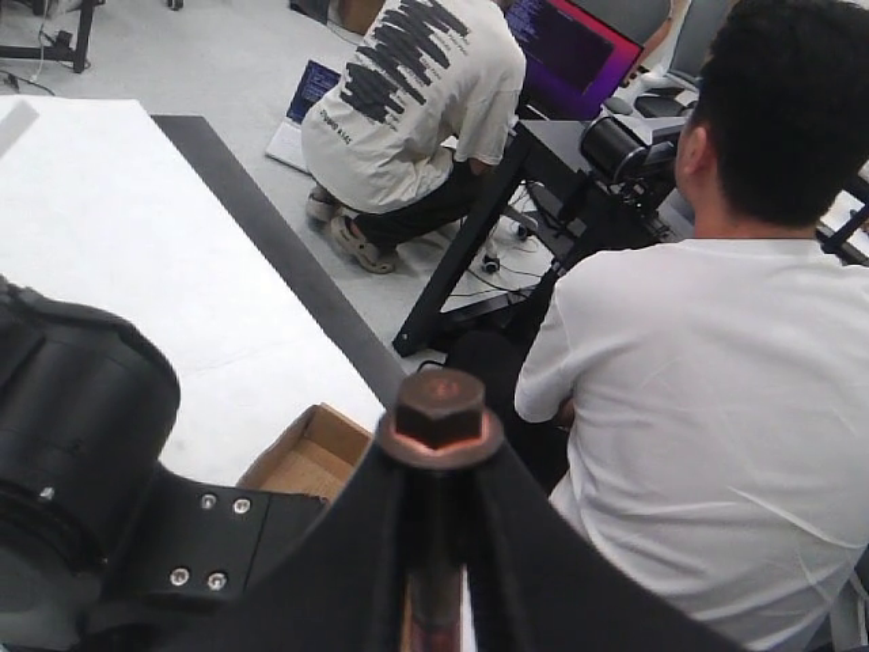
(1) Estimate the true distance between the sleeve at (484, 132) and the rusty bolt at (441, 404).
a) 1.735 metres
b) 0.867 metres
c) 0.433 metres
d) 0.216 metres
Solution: a
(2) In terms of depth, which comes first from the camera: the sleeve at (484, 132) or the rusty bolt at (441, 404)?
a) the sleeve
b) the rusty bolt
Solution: b
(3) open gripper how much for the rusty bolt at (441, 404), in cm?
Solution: 1.3 centimetres
